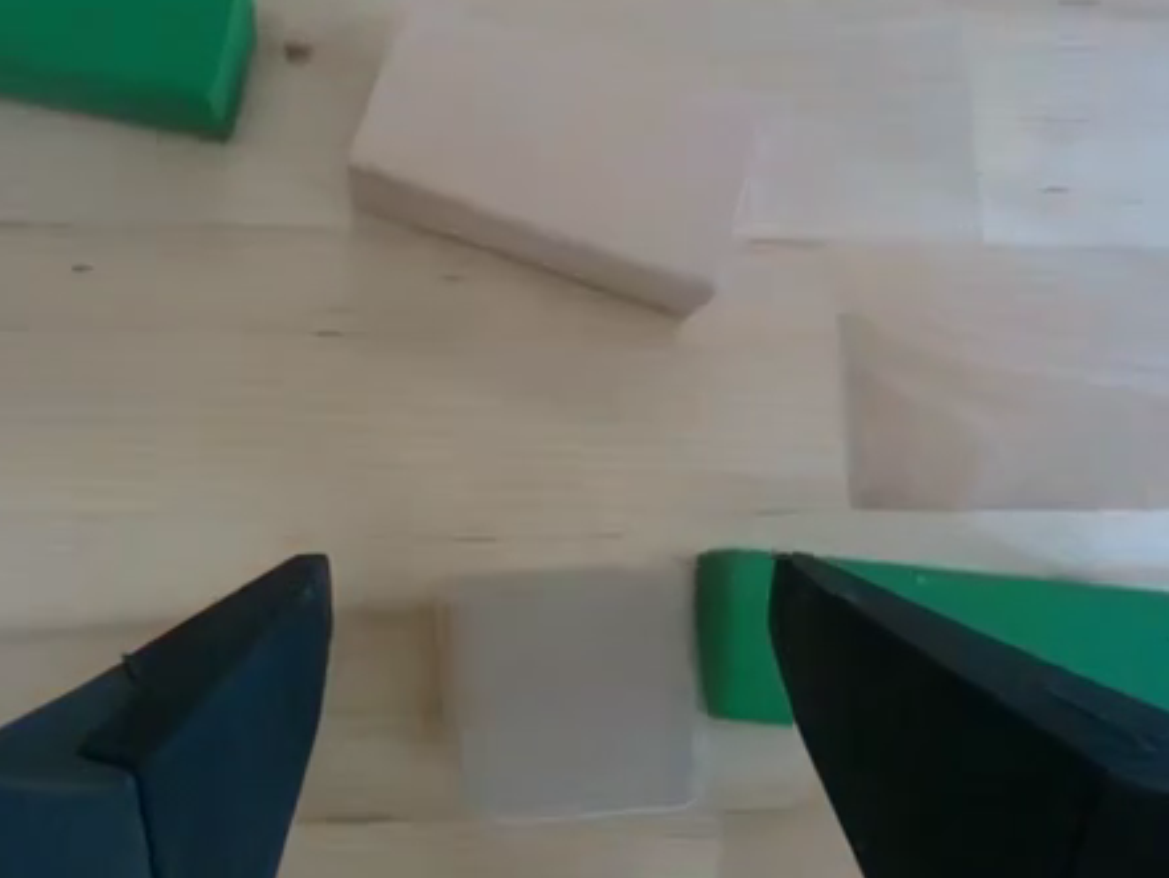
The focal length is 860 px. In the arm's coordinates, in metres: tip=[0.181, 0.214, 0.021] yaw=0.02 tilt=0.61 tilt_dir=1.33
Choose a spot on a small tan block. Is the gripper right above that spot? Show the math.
Small tan block: pixel (565, 688)
Spot straight below the gripper: (488, 612)
Error right in the image ≈ 0.013 m
Error up in the image ≈ -0.012 m
Image right, in the arm's axes = (cos(yaw), sin(yaw)) = (cos(0.02), sin(0.02)) = (1.000, 0.020)
Image up, in the arm's axes = (-sin(yaw), cos(yaw)) = (-0.020, 1.000)
Move = error right × image right + error up × image up = 0.013 × (1.000, 0.020) + (-0.012) × (-0.020, 1.000) = (0.013, -0.012) m
Goal = tip + move = (0.181, 0.214) + (0.013, -0.012) = (0.194, 0.202) m
Length of the move = √(0.013² + (-0.012)²) = 0.018 m
Lined up (within 0.02 m)? 0.018 < 0.02, so yes
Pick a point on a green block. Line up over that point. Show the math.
Green block: pixel (1096, 637)
Spot straight below the gripper: (488, 612)
Error right in the image ≈ 0.101 m
Error up in the image ≈ -0.005 m
Image right, in the arm's axes = (cos(yaw), sin(yaw)) = (cos(0.02), sin(0.02)) = (1.000, 0.020)
Image up, in the arm's axes = (-sin(yaw), cos(yaw)) = (-0.020, 1.000)
Move = error right × image right + error up × image up = 0.101 × (1.000, 0.020) + (-0.005) × (-0.020, 1.000) = (0.101, -0.003) m
Goal = tip + move = (0.181, 0.214) + (0.101, -0.003) = (0.282, 0.211) m
Length of the move = √(0.101² + (-0.003)²) = 0.101 m
Lined up to begin with (within 0.02 m)? 0.101 ≥ 0.02, so no
